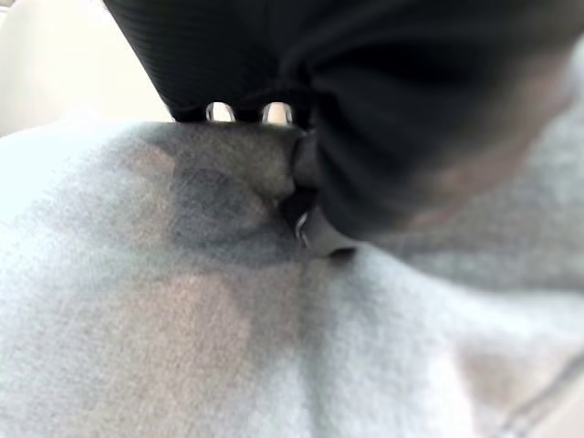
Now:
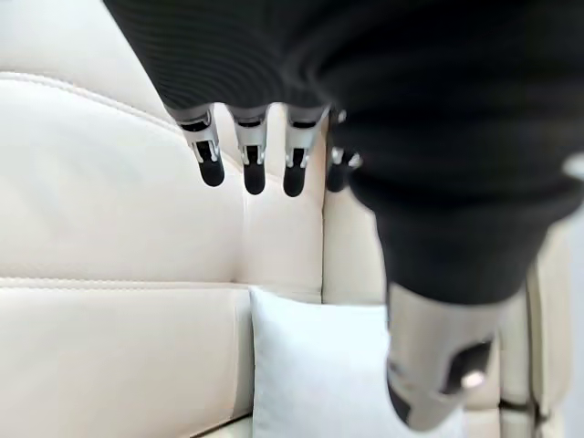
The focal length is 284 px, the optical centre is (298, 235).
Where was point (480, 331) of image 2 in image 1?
moved
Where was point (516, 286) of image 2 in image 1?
on the gripper
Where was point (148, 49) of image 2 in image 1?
on the gripper
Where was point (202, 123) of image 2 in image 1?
on the gripper
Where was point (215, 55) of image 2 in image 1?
on the gripper
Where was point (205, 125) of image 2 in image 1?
on the gripper
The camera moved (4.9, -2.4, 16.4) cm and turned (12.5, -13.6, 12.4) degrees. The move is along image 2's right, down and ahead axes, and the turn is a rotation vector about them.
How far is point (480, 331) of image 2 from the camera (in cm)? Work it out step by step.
Match in image 1: it moved, so can't triangulate
Estimated depth ≈ 6.1 cm
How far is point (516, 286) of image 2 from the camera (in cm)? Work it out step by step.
Match in image 1: it moves with the camera, so can't triangulate
Estimated depth ≈ 5.7 cm
